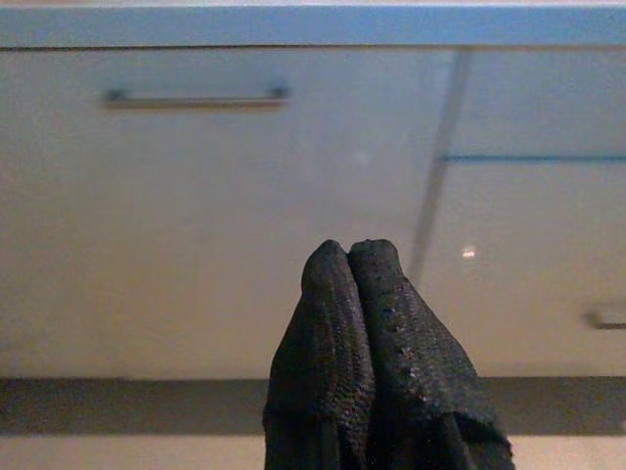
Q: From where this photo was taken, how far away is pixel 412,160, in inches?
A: 19.6
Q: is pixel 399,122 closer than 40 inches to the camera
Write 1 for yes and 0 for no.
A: 1
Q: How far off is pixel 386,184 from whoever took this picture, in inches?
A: 20.5
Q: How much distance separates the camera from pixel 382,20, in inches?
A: 15.2
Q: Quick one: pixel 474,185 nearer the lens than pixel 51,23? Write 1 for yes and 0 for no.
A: 0
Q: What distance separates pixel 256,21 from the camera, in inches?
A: 15.3
